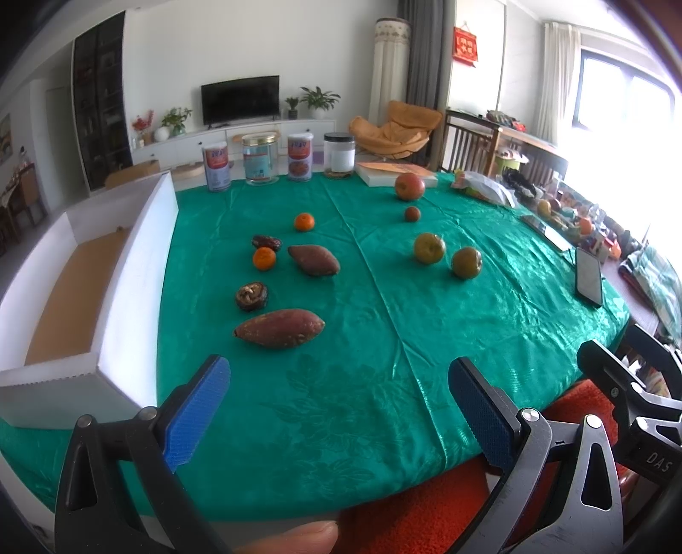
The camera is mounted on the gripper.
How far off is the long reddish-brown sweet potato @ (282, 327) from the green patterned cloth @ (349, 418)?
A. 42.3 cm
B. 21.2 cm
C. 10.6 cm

C

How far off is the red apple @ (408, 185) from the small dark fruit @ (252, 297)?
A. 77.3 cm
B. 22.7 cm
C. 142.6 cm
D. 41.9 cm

D

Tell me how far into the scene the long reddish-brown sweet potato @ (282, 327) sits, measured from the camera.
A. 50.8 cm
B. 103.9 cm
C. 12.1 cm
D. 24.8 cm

D

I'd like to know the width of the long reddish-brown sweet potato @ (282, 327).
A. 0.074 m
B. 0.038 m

B

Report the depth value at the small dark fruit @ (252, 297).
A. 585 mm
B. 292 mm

B

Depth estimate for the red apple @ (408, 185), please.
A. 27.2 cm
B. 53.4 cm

B

